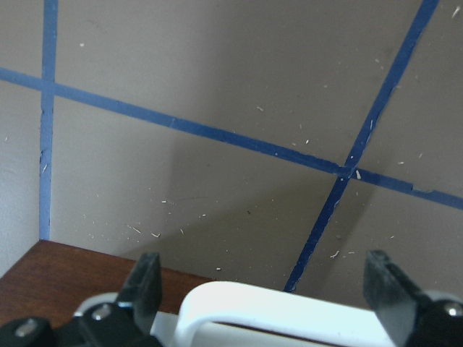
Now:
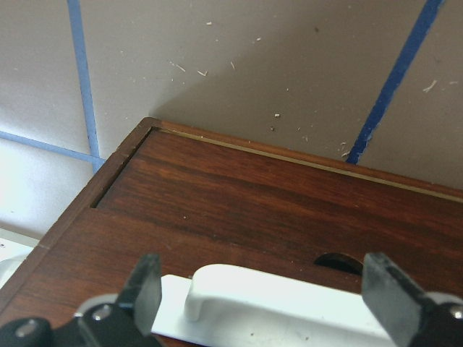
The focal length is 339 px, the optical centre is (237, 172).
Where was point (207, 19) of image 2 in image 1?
[162, 199]
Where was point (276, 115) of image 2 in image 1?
[218, 268]
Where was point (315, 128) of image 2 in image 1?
[249, 279]
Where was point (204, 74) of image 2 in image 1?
[157, 235]
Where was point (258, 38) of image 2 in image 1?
[203, 214]
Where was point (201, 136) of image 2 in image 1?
hidden
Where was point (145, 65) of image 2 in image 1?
[105, 226]
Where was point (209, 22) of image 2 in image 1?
[164, 201]
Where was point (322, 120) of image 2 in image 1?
[255, 274]
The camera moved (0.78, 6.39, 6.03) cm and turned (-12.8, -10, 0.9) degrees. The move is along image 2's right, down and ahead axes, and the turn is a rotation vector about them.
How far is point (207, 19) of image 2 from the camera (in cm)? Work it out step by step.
In image 1: (162, 199)
Lens distortion: small
Without the rotation = (162, 199) rotated by (12.8, 10, -0.9) degrees = (222, 124)
Disparity in y = 124 - 19 = 105 px
Pixels from centre = 124 - 172 = -48 px
Depth = (focal length × move down - pixels from centre × move ahead) / disparity = (339 × 6.39 - (-48) × 6.03) / 105 = (2166.21 - (-289.44)) / 105 = 2455.65 / 105 = 23.4 cm
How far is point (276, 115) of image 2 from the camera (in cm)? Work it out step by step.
In image 1: (218, 268)
Lens distortion: small
Without the rotation = (218, 268) rotated by (12.8, 10, -0.9) degrees = (278, 190)
Disparity in y = 190 - 115 = 75 px
Pixels from centre = 190 - 172 = 18 px
Depth = (focal length × move down - pixels from centre × move ahead) / disparity = (339 × 6.39 - 18 × 6.03) / 75 = (2166.21 - 108.54) / 75 = 2057.67 / 75 = 27.4 cm
